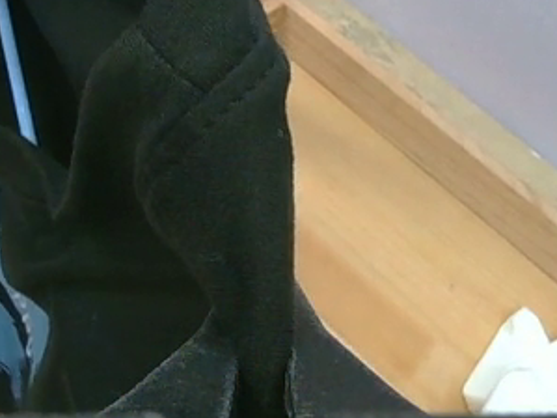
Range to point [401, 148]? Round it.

Around 63 cm.

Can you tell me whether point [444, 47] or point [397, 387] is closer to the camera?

I'd say point [397, 387].

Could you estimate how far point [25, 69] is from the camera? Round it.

Roughly 18 cm.

